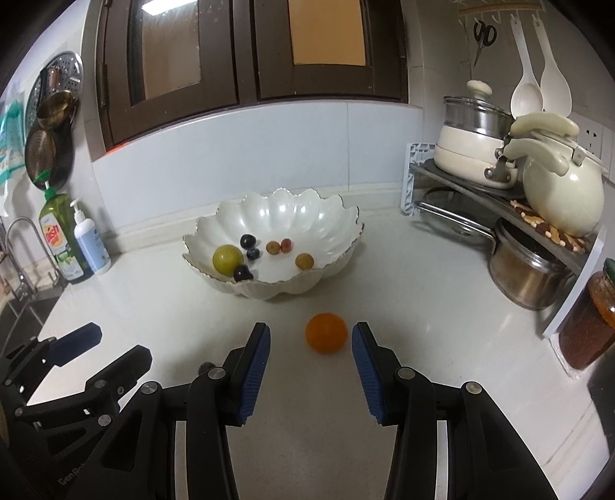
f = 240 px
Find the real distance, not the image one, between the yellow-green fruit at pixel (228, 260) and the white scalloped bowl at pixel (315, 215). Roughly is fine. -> 19 centimetres
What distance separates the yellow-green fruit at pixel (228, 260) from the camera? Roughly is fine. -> 33 centimetres
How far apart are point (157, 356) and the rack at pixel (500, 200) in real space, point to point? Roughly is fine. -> 53 centimetres
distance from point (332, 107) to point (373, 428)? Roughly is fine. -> 51 centimetres
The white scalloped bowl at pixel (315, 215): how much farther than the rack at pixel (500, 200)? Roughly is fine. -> 17 centimetres
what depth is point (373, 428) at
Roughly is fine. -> 17 centimetres
